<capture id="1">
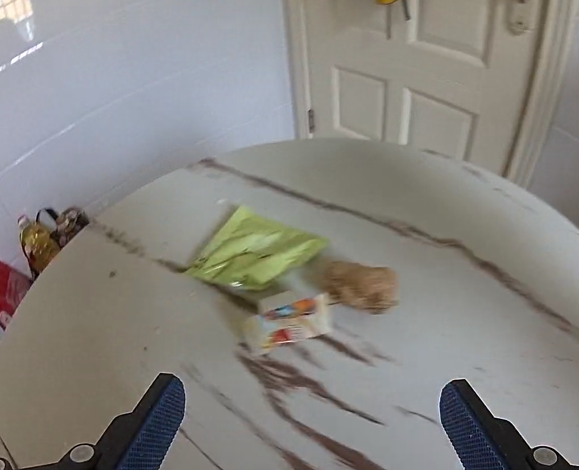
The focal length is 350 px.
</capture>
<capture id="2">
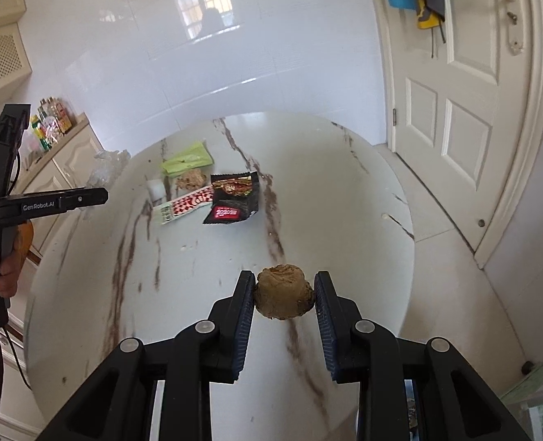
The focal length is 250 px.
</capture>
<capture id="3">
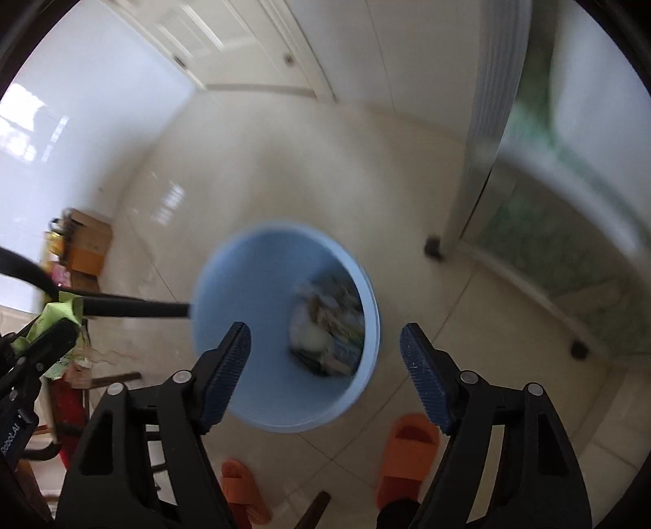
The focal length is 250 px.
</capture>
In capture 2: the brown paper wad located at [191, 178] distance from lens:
11.6 inches
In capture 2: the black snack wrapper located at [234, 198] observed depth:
9.6 inches
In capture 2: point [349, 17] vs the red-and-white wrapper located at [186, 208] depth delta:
26.1 inches
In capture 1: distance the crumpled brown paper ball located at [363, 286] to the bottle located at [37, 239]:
45.8 inches
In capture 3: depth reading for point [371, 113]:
23.8 inches
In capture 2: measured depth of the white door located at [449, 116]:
29.3 inches
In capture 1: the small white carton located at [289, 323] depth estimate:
8.4 inches
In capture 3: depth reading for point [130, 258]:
33.3 inches
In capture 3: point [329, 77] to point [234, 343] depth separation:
18.7 inches
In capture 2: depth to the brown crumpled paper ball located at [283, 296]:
4.2 inches
